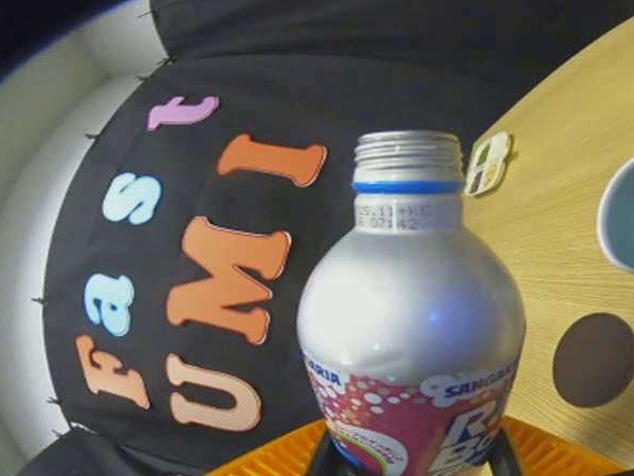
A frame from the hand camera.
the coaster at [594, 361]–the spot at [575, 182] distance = 20.4 cm.
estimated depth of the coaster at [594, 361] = 18.9 cm.
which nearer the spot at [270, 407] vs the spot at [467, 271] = The spot at [467, 271].
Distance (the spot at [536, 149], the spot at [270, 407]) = 91.2 cm.
